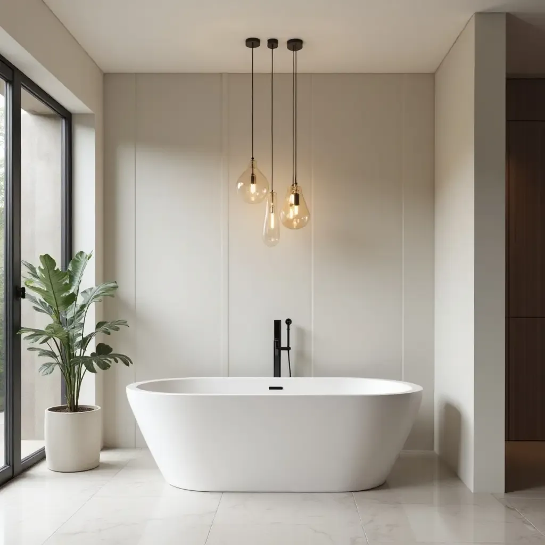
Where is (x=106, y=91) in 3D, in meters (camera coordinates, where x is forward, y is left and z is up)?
(4.43, 1.17, 1.27)

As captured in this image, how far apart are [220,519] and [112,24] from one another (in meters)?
2.77

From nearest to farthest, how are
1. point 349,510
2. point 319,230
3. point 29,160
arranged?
point 349,510, point 29,160, point 319,230

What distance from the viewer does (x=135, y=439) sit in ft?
14.3

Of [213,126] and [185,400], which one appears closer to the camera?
[185,400]

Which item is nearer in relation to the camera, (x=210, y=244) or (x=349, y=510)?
(x=349, y=510)

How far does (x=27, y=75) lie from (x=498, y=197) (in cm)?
271

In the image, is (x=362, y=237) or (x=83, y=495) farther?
(x=362, y=237)

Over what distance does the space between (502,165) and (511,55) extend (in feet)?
3.85

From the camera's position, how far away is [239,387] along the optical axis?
4.08 metres

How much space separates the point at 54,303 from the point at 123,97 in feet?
5.44

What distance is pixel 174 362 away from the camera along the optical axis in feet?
14.3

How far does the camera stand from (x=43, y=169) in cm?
391

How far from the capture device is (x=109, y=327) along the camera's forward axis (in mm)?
3891

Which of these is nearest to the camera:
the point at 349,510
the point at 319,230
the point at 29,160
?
the point at 349,510

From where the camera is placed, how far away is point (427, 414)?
4328 millimetres

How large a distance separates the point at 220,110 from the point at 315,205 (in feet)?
3.09

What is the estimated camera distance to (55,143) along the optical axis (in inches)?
162

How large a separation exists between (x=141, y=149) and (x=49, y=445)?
2.05 metres

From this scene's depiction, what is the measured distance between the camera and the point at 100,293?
3.79 m

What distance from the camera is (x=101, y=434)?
4176 mm

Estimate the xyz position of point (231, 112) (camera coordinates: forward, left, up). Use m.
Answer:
(4.41, 0.29, 1.12)

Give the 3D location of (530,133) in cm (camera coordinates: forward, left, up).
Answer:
(469, -193, 104)
